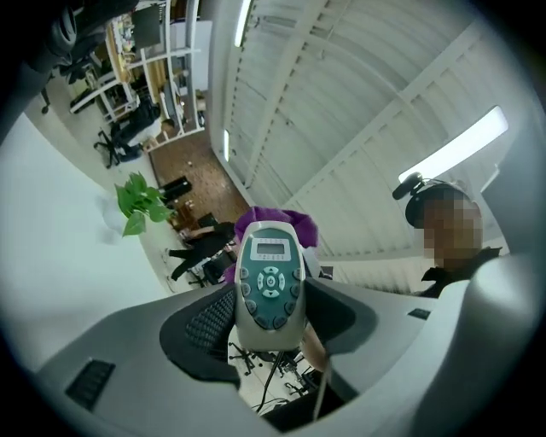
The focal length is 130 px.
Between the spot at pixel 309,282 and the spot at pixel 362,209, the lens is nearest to the spot at pixel 309,282.
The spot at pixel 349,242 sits eight feet from the camera.
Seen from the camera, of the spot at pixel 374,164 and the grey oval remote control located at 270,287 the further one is the spot at pixel 374,164.
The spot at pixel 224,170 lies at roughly fifteen feet from the camera.
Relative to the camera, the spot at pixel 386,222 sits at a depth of five feet.
